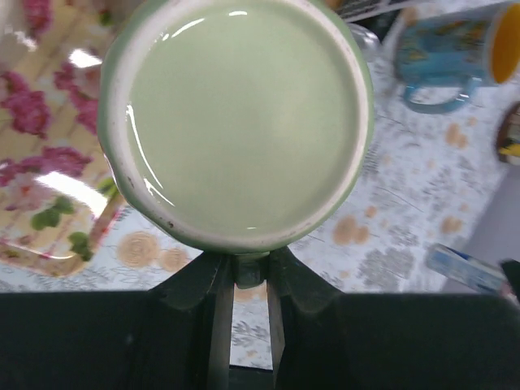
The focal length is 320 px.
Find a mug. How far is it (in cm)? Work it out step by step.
Position in the image: (236, 115)
Edge pixels: (97, 127), (372, 127)
Size in pixels = 372 − 97 = 275 px
Physical size ≈ 7.2 cm
Distance from the camera = focal length × physical size / size in pixels = 320 × 7.2 / 275 = 8.4 cm
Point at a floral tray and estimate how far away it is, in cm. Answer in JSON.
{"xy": [60, 199], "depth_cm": 26.9}
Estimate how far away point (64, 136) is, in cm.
25.7
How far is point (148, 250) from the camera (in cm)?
32.6
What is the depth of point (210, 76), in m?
0.078
